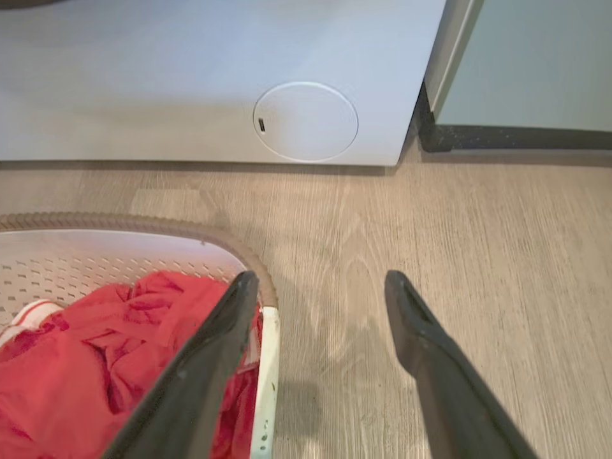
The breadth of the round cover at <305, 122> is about 10.7 centimeters.
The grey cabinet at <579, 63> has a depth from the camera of 26.7 centimeters.
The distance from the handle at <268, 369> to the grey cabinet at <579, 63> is 35.7 centimeters.
